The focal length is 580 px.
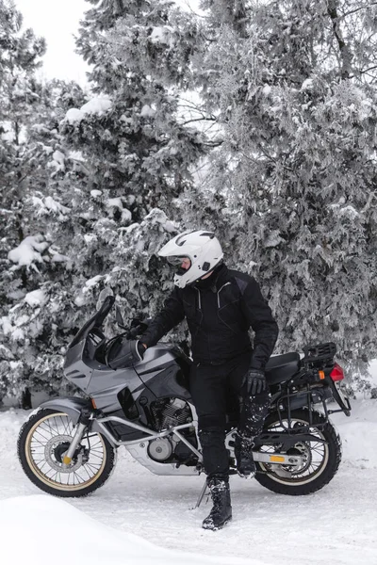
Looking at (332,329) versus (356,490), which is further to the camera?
(332,329)

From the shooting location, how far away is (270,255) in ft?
20.8

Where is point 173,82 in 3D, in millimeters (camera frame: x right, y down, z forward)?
(-167, -2291, 6598)

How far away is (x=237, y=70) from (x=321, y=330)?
2.98 metres

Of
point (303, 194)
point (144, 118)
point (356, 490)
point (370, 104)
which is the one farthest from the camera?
point (144, 118)

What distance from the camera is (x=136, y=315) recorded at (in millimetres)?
7293

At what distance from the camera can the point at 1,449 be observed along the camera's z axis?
19.6 ft

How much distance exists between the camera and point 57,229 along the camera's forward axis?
7.43m

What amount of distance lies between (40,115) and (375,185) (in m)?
4.41

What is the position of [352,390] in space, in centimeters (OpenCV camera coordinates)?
(204, 134, 714)

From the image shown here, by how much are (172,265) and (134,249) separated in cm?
58

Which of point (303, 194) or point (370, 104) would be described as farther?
point (303, 194)

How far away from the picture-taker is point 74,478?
194 inches

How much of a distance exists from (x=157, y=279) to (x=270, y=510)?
3.74 metres

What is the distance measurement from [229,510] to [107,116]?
16.7ft

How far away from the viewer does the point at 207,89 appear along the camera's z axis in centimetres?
639

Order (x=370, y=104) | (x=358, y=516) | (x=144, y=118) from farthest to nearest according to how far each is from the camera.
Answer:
(x=144, y=118), (x=370, y=104), (x=358, y=516)

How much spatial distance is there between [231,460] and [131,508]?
797 mm

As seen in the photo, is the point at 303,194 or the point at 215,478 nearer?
the point at 215,478

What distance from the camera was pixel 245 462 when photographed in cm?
409

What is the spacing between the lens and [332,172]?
19.4ft

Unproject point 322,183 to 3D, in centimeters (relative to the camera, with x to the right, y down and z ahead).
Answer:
(143, -106, 613)

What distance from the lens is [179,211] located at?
24.7 feet
